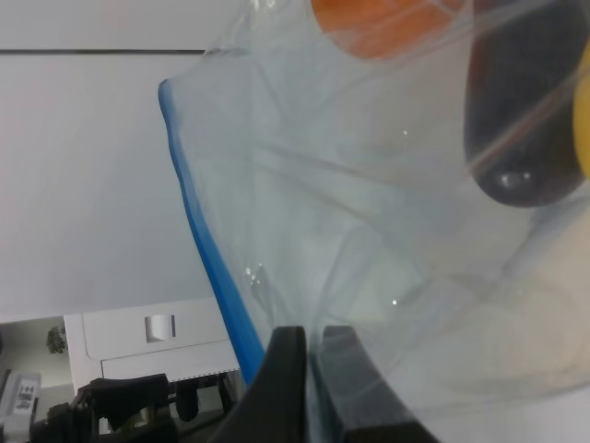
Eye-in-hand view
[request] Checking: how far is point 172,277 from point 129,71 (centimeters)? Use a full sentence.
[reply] The real-world distance between point 172,277 and point 129,71 is approximately 31.3 cm.
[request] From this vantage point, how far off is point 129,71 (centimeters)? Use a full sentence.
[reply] Relative to the camera, point 129,71 sits at a depth of 75.3 cm.
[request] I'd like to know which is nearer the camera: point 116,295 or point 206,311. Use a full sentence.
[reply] Of point 116,295 and point 206,311, the lower depth value goes to point 116,295.
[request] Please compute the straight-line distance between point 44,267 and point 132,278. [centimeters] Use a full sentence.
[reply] Going straight from point 44,267 to point 132,278 covers 12.3 cm.
